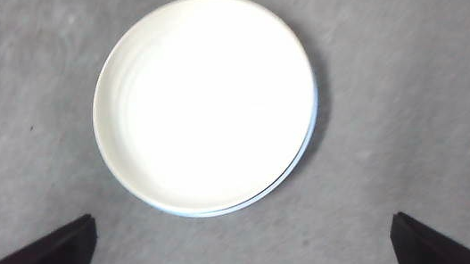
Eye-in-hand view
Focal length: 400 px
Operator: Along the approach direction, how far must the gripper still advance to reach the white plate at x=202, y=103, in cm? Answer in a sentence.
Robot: The remaining forward travel before the fingers are even with the white plate at x=202, y=103 is 27.0 centimeters.
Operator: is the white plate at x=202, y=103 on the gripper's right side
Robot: Nope
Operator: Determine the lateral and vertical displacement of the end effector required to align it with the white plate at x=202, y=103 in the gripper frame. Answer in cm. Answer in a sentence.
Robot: In the gripper's own frame, pointing the fingers straight at the white plate at x=202, y=103 calls for a shift of 4.0 centimeters to the left and 4.6 centimeters down.
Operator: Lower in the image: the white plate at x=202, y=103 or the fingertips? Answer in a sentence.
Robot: In the image, the fingertips appear lower than the white plate at x=202, y=103.
